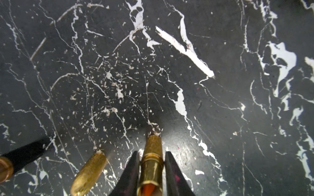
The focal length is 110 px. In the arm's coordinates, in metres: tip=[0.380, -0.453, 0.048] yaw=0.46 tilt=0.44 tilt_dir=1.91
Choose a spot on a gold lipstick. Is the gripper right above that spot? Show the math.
Gold lipstick: pixel (152, 162)
Where the gripper would land: (153, 157)
Offset right in the image: about -0.002 m
Offset up in the image: about 0.003 m
Image right, in the arm's axes = (cos(yaw), sin(yaw)) = (cos(0.46), sin(0.46)) = (0.896, 0.444)
Image up, in the arm's axes = (-sin(yaw), cos(yaw)) = (-0.444, 0.896)
Move = offset right * image right + offset up * image up = -0.002 * (0.896, 0.444) + 0.003 * (-0.444, 0.896) = (-0.003, 0.002) m
Target = tip + move = (0.380, -0.453) + (-0.003, 0.002) = (0.377, -0.451) m
Length of the move = sqrt((-0.003)^2 + 0.002^2) = 0.004 m
Lined up (within 0.02 m)? 0.004 < 0.02, so yes
